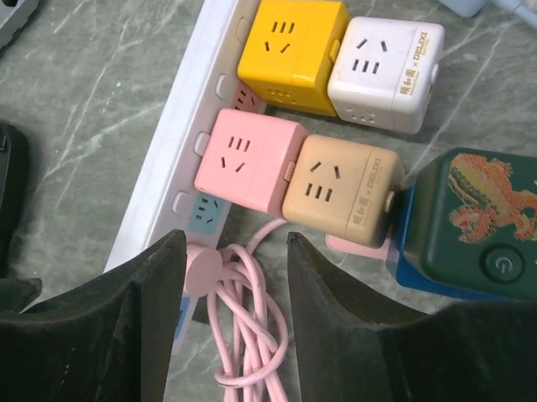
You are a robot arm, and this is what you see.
> If you measured from the camera, would the plug at [385, 70] or the green cube at [500, 221] be closer?
That's the green cube.
> Determine whether the plug at [385, 70] is wider than 4 centimeters. Answer yes or no.
yes
> How long would a straight line from the power button at [503, 260] to the plug at [385, 70] be?
Estimated: 13.0 centimeters.
